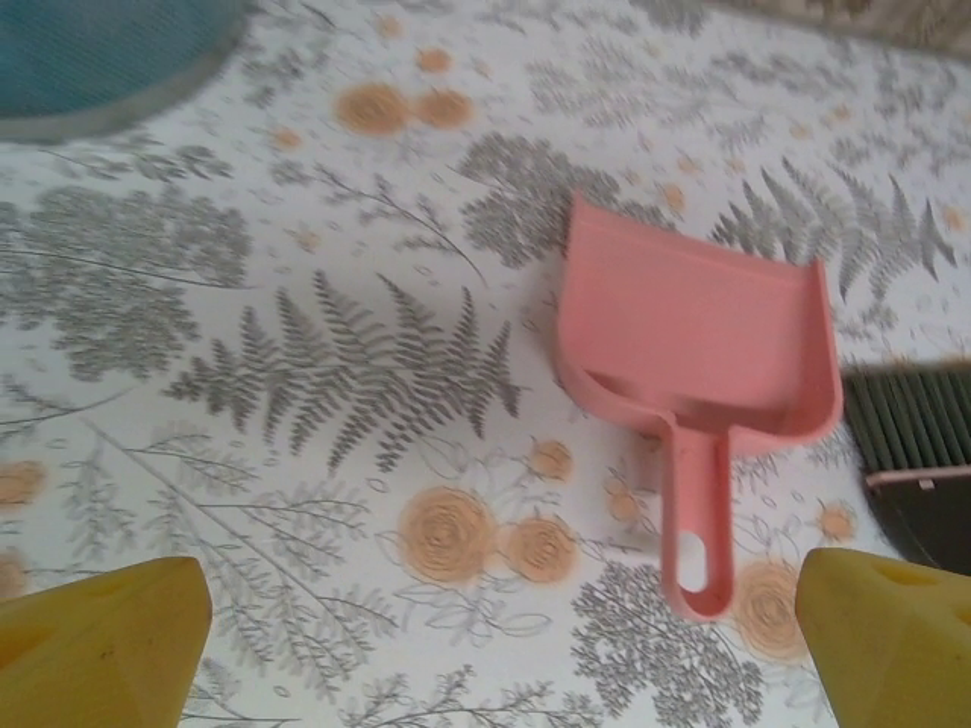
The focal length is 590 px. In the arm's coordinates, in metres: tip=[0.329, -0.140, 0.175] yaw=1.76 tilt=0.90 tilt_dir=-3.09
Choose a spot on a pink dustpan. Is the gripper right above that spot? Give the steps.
Pink dustpan: at (695, 345)
Going straight down, the gripper lands at: (433, 616)
Offset right in the image ~ 0.127 m
Offset up in the image ~ 0.126 m
Image right, in the arm's axes = (cos(yaw), sin(yaw)) = (cos(1.76), sin(1.76)) = (-0.188, 0.982)
Image up, in the arm's axes = (-sin(yaw), cos(yaw)) = (-0.982, -0.188)
Move = offset right * image right + offset up * image up = 0.127 * (-0.188, 0.982) + 0.126 * (-0.982, -0.188) = (-0.148, 0.101) m
Target = tip + move = (0.329, -0.140) + (-0.148, 0.101) = (0.181, -0.039) m
Distance to move = sqrt((-0.148)**2 + 0.101**2) = 0.179 m
Lined up (within 0.02 m)? 0.179 >= 0.02, so no
